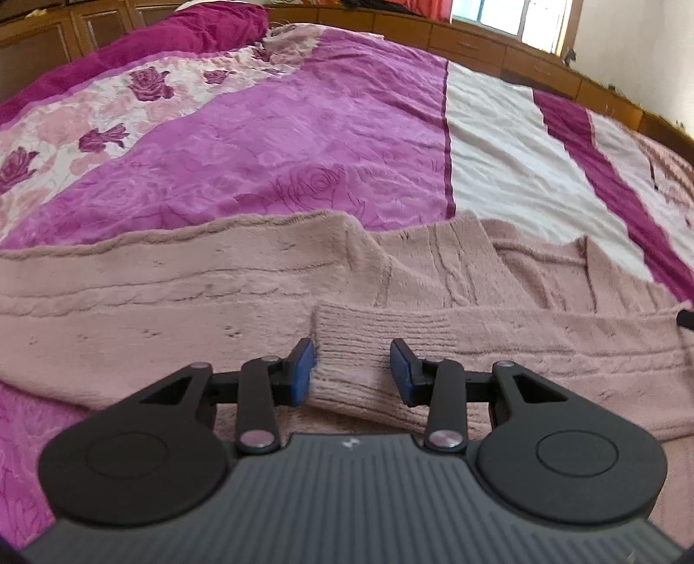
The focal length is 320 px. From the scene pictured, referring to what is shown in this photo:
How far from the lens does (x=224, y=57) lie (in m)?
0.780

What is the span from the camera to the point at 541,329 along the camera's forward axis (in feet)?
0.644

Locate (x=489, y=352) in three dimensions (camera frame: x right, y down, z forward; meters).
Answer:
(0.085, 0.053, 0.182)

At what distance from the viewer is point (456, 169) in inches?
15.34

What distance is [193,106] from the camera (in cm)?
47.3

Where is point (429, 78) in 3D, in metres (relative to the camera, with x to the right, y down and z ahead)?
(0.199, -0.487, 0.719)

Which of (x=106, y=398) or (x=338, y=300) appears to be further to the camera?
(x=338, y=300)

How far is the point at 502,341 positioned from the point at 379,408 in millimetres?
100

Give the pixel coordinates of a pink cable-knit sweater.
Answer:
(173,295)

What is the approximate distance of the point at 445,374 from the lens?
0.093 meters

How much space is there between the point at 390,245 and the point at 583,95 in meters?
2.523

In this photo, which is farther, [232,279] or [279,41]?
[279,41]

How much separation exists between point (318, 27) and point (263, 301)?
3.709 feet

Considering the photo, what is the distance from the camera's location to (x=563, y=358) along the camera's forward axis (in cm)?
17.9

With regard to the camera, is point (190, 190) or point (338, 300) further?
point (190, 190)

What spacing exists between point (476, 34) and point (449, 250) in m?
2.245

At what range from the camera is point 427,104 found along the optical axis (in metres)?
0.612

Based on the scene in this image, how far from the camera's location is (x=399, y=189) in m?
0.318
